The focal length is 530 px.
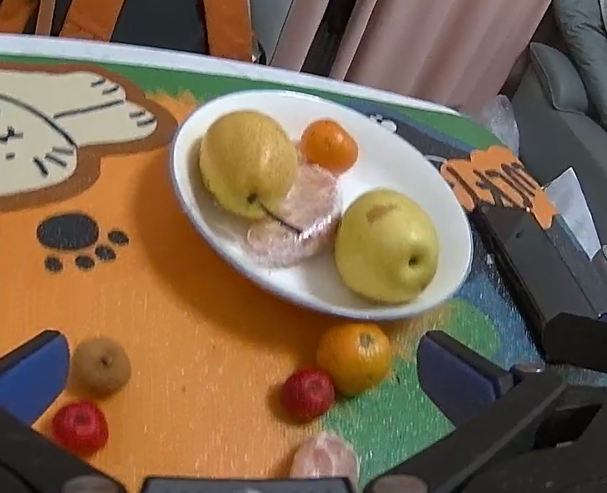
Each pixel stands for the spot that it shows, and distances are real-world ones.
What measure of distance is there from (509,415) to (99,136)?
343 mm

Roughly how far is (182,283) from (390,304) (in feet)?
0.39

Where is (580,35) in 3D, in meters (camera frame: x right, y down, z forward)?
(1.135, -0.813, 1.790)

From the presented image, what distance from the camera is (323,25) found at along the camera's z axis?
171.3 centimetres

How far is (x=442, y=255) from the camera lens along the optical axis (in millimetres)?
346

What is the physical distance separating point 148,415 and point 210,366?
43 mm

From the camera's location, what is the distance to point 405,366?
310 millimetres

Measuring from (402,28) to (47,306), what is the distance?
171.4 cm

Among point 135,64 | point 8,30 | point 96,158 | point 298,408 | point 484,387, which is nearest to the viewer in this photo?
point 484,387

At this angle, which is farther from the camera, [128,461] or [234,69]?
[234,69]

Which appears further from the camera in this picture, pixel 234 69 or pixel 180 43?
pixel 180 43

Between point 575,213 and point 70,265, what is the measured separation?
168.3cm

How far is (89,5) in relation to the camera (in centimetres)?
58.2

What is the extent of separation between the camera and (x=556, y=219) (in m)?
0.50

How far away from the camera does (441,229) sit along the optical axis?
14.43 inches

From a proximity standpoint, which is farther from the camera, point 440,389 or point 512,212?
point 512,212

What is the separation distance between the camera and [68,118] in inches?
13.95

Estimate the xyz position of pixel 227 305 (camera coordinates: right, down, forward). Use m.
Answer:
(-0.042, 0.034, 0.295)

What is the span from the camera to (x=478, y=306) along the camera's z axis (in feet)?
1.22

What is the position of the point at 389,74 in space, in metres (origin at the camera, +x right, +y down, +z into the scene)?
(0.322, -0.620, 1.846)

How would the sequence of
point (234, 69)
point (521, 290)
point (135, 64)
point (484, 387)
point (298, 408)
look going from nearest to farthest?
point (484, 387)
point (298, 408)
point (521, 290)
point (135, 64)
point (234, 69)

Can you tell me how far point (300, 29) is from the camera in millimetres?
1638

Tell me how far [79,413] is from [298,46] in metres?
1.66
